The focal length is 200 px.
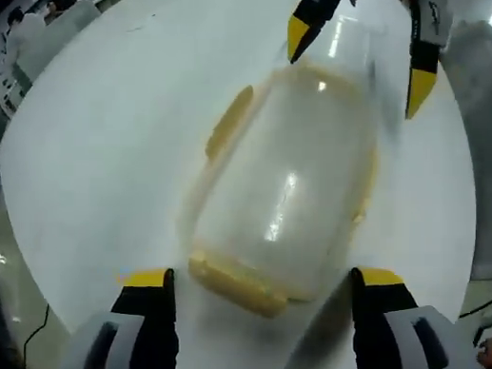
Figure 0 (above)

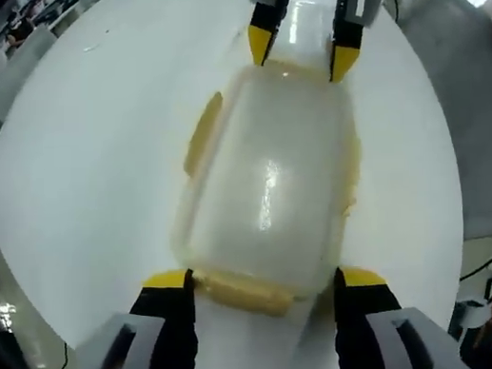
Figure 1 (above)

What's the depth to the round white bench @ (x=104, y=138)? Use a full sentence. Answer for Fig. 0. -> The round white bench @ (x=104, y=138) is at a depth of 17.6 cm.
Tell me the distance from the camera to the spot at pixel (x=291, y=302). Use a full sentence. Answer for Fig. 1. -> Seen from the camera, the spot at pixel (x=291, y=302) lies at a depth of 11.4 cm.
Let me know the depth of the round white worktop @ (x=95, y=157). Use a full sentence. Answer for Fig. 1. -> The camera sees the round white worktop @ (x=95, y=157) at a depth of 16.2 cm.
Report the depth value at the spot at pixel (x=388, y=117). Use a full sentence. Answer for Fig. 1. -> The spot at pixel (x=388, y=117) has a depth from the camera of 15.2 cm.
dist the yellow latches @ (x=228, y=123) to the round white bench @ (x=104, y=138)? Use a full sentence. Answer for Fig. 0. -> The distance from the yellow latches @ (x=228, y=123) to the round white bench @ (x=104, y=138) is 14.0 cm.
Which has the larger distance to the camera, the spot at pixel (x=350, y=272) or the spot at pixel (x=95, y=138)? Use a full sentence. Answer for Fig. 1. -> Of the two, the spot at pixel (x=350, y=272) and the spot at pixel (x=95, y=138), the farther is the spot at pixel (x=95, y=138).
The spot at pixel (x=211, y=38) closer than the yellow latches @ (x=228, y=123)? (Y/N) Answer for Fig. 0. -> N
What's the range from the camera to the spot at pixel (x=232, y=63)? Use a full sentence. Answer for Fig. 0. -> Relative to the camera, the spot at pixel (x=232, y=63) sits at a depth of 19.2 cm.
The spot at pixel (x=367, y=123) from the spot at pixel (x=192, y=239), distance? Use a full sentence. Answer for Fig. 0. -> The spot at pixel (x=367, y=123) and the spot at pixel (x=192, y=239) are 17.5 cm apart.
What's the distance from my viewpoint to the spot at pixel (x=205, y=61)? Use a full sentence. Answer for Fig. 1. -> The distance from the camera to the spot at pixel (x=205, y=61) is 18.5 cm.
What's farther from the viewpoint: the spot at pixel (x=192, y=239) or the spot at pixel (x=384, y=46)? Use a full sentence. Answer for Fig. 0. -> Between the spot at pixel (x=384, y=46) and the spot at pixel (x=192, y=239), the one that lies farther from the camera is the spot at pixel (x=384, y=46).
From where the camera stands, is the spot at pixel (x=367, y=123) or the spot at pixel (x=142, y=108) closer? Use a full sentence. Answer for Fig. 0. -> Between the spot at pixel (x=367, y=123) and the spot at pixel (x=142, y=108), the one more in the foreground is the spot at pixel (x=367, y=123).
